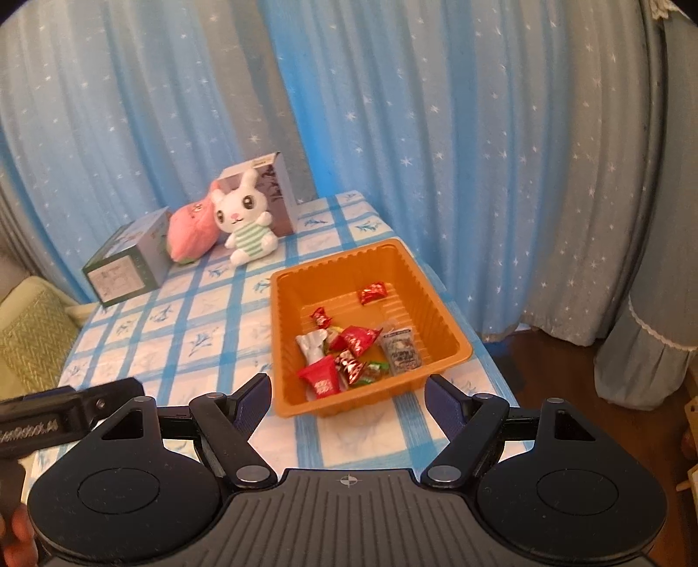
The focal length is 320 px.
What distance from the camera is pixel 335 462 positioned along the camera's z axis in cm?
32.4

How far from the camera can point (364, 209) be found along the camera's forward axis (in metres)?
0.788

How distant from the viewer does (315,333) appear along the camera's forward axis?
0.453 m

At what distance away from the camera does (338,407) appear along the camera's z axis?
13.74 inches

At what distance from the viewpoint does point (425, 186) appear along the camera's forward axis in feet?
2.861

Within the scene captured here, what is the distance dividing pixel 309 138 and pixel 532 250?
821mm

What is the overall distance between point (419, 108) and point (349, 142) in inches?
8.61

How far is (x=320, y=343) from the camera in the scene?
0.437m

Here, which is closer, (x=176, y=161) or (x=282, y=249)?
(x=282, y=249)

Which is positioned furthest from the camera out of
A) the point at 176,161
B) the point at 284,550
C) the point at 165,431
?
the point at 176,161

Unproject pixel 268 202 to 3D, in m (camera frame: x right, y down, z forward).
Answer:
(-0.180, -0.226, 0.702)

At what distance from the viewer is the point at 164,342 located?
54.3cm

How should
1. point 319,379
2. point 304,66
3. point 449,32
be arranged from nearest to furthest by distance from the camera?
point 319,379 < point 449,32 < point 304,66

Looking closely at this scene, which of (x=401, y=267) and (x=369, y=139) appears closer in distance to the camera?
(x=401, y=267)

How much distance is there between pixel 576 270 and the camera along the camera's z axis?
1.014 meters

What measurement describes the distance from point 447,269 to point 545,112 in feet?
1.973

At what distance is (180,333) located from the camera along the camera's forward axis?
21.89 inches

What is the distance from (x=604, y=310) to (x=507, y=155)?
29.91 inches

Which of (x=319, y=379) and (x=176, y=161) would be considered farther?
(x=176, y=161)

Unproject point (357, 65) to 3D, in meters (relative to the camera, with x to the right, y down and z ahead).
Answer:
(0.024, -0.592, 0.661)

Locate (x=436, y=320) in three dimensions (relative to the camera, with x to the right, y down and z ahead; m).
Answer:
(0.107, 0.023, 0.388)

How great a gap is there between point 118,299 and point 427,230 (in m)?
0.906

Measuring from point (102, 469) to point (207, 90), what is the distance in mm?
1024
